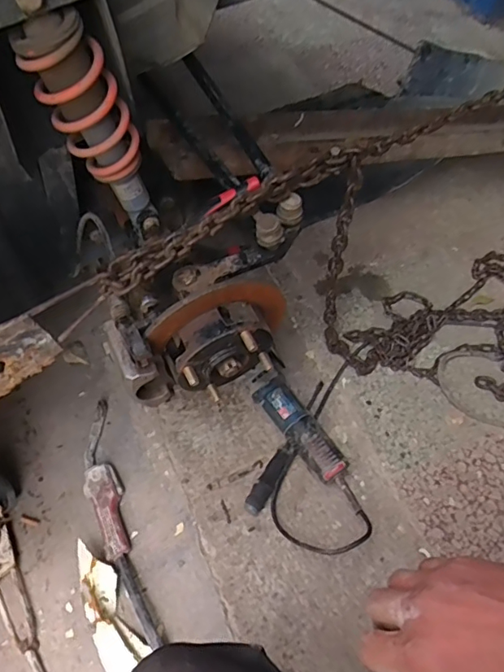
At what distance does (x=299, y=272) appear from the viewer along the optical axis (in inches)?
41.10

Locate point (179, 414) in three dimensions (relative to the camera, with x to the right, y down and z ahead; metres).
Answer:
(-0.127, 0.137, 0.879)

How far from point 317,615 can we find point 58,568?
1.321ft

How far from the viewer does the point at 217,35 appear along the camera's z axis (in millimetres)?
1541

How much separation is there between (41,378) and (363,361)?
0.607 m

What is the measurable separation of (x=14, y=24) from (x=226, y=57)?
1.155 m

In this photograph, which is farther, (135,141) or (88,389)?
(88,389)

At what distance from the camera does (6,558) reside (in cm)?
78.5

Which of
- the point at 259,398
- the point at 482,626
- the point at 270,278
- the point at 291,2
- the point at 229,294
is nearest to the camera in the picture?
the point at 482,626

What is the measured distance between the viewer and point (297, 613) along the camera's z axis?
28.51 inches

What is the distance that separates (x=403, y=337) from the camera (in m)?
0.936

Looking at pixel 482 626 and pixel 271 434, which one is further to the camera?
pixel 271 434

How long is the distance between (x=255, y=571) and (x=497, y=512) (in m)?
0.392

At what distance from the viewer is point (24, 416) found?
0.918 meters

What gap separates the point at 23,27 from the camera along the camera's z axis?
1.506 ft

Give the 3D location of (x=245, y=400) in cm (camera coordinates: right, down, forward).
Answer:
(-1.2, 11.5, 89.1)

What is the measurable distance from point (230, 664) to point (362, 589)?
32.1 centimetres

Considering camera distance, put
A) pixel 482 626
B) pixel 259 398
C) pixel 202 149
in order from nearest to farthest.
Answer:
pixel 482 626, pixel 202 149, pixel 259 398

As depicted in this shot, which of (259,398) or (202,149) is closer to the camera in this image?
(202,149)

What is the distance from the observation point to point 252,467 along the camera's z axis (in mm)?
835

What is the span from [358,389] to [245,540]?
324mm

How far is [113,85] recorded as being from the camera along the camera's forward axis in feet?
1.718

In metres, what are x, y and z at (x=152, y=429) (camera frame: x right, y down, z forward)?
(-0.172, 0.161, 0.867)
